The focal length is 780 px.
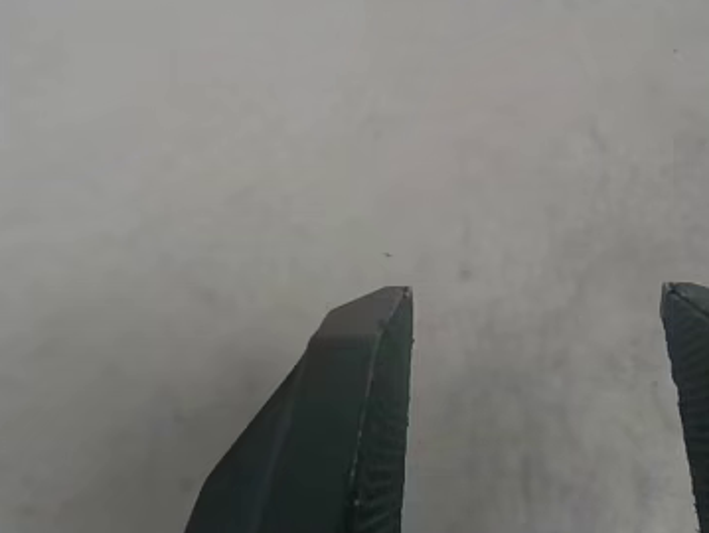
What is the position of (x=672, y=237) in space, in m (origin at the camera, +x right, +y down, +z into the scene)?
(0.074, -0.007, 0.174)

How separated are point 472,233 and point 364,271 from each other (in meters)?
0.03

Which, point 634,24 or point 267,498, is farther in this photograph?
point 634,24

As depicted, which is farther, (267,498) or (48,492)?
(48,492)

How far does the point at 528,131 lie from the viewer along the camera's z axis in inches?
7.75

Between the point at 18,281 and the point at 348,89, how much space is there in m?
0.09

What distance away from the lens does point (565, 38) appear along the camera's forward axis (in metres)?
0.22

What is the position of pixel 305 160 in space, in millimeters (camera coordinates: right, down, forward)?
(-12, -26, 196)

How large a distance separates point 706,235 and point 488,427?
2.84 inches

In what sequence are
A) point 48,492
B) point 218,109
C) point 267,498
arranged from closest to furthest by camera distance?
1. point 267,498
2. point 48,492
3. point 218,109

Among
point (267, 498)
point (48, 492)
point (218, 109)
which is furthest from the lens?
point (218, 109)

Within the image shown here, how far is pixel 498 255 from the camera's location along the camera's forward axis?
0.17 m

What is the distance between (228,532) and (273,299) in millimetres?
111

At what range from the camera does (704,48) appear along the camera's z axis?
0.21 m

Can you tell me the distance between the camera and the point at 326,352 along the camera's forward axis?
7.8 centimetres

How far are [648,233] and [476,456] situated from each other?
0.07 metres

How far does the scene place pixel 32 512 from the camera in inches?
5.79

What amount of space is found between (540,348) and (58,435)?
9.6cm

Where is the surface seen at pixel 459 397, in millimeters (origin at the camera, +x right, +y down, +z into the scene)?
(21, 26, 154)

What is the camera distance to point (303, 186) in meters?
0.19

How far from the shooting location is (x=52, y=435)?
156mm

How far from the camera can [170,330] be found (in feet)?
0.56

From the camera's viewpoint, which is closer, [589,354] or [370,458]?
[370,458]
